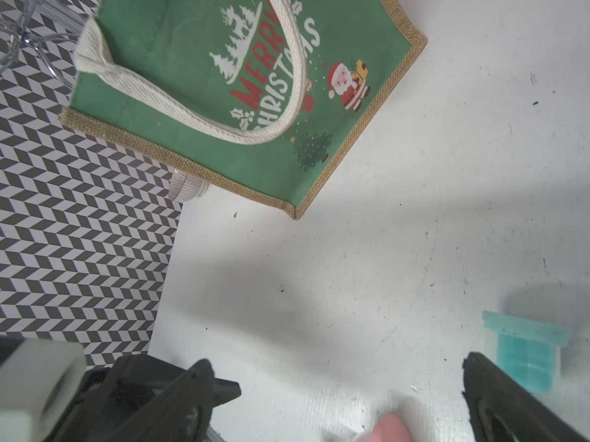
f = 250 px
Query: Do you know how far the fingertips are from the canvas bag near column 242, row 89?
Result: 8.9in
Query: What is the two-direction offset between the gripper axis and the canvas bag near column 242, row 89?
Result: 3.0in left; 3.7in up
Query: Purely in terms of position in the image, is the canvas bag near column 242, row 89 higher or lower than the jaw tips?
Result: higher
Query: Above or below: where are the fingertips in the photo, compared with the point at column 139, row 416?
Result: above
